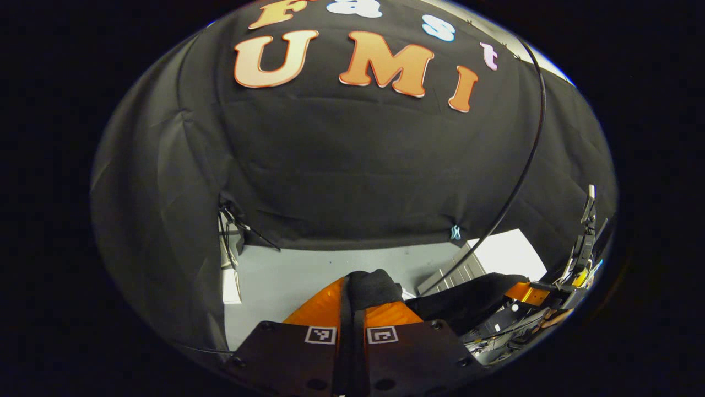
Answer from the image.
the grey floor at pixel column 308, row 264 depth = 1.010 metres
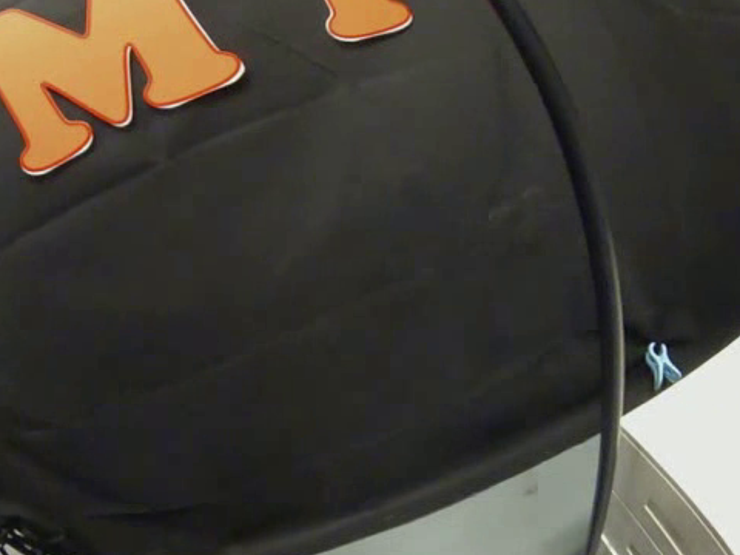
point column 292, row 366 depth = 0.813 metres
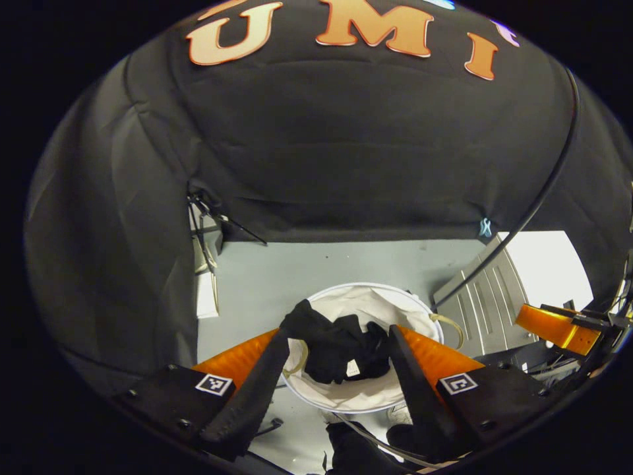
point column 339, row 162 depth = 0.744 metres
